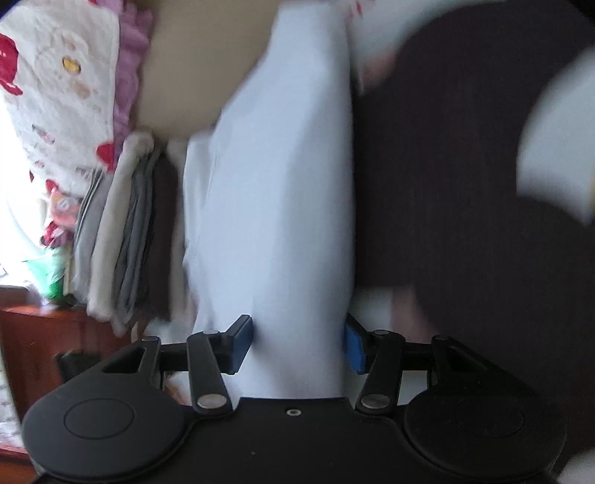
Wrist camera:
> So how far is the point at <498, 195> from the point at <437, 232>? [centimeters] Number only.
3.1
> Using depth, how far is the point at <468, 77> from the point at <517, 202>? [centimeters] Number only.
6.4
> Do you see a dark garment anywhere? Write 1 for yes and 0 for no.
1
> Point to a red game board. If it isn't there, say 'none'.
none
